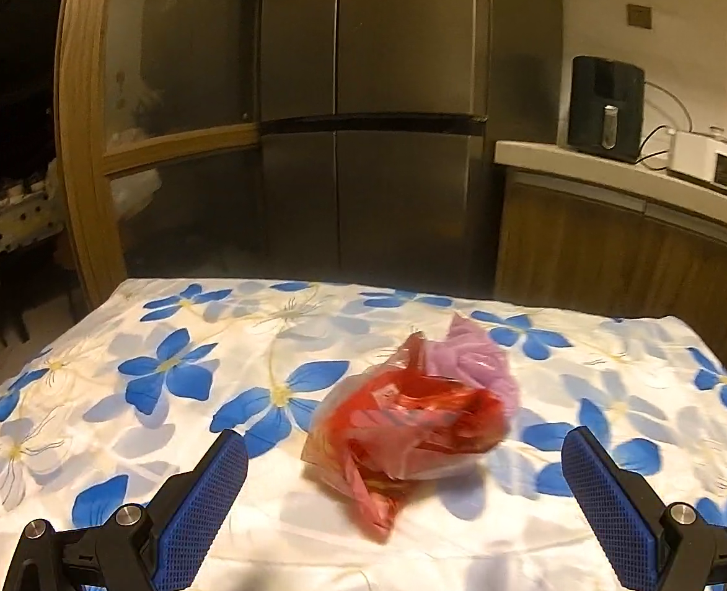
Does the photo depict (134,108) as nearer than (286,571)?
No

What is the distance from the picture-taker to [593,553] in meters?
0.132

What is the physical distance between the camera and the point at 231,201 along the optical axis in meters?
1.228

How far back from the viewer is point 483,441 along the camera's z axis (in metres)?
0.168

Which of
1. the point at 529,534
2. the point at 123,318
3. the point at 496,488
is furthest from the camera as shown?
the point at 123,318

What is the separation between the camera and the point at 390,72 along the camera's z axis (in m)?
0.737

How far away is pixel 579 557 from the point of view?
0.132m

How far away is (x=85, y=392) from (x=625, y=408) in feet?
1.412

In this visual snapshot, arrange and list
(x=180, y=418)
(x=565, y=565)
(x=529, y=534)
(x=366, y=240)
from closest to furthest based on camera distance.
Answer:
1. (x=565, y=565)
2. (x=529, y=534)
3. (x=180, y=418)
4. (x=366, y=240)

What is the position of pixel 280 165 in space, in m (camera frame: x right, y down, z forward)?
(-0.252, -0.388, 1.085)

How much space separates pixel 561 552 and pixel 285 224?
1126 millimetres

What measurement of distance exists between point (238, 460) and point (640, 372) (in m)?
0.357

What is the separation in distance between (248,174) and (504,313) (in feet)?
3.573

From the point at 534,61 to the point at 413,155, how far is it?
1.603ft

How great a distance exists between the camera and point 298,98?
3.091 ft

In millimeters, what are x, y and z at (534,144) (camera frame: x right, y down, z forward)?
(401, -374, 811)

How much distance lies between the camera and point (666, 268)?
60.5 cm

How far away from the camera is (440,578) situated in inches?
5.36

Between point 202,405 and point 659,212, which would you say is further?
point 659,212

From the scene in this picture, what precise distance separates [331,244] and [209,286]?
621mm

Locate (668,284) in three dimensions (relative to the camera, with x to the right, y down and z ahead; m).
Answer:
(0.625, -0.038, 0.609)

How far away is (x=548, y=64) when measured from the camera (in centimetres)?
91.7
